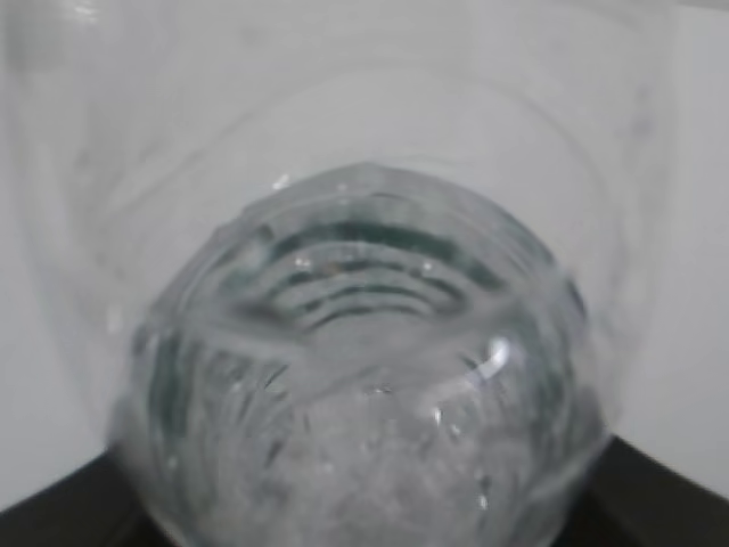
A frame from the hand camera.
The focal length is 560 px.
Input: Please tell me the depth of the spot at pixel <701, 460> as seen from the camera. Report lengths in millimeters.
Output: Around 164 millimeters
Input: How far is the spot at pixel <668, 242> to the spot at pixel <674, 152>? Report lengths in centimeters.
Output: Around 6.0 centimeters
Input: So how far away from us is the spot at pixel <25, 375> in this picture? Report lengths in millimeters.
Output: Around 187 millimeters
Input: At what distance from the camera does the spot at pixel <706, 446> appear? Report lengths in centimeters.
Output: Around 16.7 centimeters
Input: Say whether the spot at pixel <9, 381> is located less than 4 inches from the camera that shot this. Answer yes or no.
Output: No
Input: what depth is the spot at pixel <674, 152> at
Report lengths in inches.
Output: Around 10.2 inches
